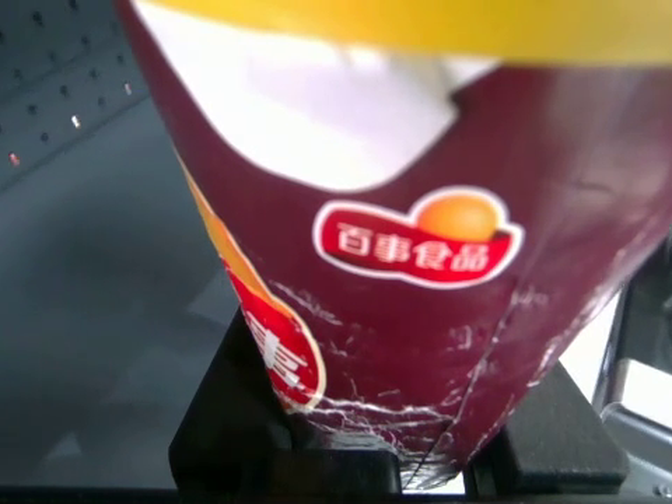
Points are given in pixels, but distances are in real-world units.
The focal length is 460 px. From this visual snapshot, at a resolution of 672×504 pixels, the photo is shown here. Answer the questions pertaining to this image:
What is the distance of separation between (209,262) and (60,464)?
137 mm

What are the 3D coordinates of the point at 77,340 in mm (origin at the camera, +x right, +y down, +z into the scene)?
(-145, 50, 259)

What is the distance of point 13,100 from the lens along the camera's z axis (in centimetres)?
28.0

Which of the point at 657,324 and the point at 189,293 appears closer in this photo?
the point at 189,293

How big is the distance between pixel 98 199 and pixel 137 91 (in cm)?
10.8

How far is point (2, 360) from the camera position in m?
0.244

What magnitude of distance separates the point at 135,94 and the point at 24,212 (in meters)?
0.132

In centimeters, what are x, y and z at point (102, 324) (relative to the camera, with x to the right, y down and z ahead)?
(-13.5, 4.2, 26.7)

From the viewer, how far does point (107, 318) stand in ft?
0.885

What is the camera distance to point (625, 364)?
0.402 metres

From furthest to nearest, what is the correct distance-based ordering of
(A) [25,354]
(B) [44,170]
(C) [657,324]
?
(C) [657,324], (B) [44,170], (A) [25,354]

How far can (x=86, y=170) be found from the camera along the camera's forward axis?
328 mm

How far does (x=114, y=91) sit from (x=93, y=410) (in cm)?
23.9

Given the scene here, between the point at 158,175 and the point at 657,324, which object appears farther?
the point at 657,324

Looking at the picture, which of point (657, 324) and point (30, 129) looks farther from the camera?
point (657, 324)

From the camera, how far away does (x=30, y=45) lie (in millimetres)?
276

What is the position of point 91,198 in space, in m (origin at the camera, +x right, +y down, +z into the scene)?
(-0.167, -0.037, 0.316)

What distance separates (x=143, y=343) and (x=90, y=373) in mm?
31

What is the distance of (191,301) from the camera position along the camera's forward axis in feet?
0.941

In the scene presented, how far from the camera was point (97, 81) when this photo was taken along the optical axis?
334 millimetres

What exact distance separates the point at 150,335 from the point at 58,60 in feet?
0.617

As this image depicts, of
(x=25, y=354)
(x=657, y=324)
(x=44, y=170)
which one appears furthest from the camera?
(x=657, y=324)

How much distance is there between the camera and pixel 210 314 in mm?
284
